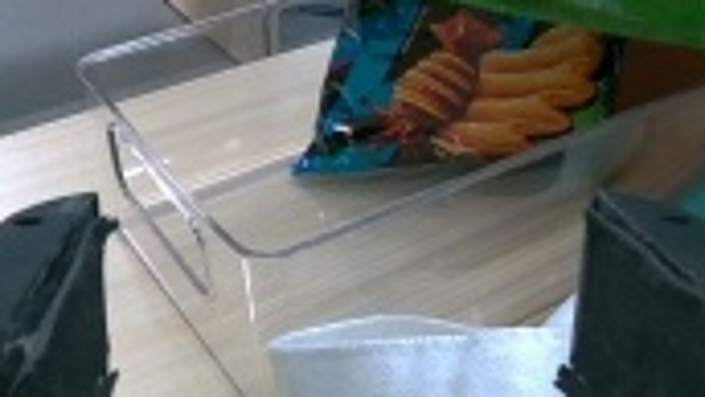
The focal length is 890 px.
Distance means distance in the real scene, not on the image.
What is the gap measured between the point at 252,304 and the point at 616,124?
0.137m

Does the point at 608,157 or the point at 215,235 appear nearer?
the point at 215,235

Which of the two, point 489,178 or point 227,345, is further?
point 227,345

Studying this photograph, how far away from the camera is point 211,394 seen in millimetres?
300

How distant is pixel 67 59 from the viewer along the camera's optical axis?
6.490 feet

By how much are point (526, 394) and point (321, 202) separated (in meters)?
0.228

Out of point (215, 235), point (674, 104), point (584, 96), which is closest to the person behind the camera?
point (215, 235)

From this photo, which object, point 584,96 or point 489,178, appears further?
point 584,96

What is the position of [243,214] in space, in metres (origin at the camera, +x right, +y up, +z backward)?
(-0.048, -0.007, -0.382)

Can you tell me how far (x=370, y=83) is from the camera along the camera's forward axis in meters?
0.361

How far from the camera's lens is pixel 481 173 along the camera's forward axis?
271 mm

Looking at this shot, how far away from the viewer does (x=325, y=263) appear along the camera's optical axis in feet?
0.831

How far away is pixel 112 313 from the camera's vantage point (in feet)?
1.092

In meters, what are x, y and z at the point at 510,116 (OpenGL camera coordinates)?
(0.062, 0.033, -0.363)

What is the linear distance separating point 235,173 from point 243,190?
0.043ft

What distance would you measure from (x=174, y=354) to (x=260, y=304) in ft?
0.248

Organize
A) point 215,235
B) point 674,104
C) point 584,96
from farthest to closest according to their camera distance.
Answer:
1. point 584,96
2. point 674,104
3. point 215,235

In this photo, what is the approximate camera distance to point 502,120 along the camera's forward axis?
36.3 cm

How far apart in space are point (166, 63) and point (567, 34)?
6.30 inches

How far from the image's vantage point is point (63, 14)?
218.3 cm

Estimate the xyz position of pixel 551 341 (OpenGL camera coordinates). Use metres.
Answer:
(0.037, -0.027, -0.173)

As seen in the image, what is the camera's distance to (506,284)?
1.121 ft
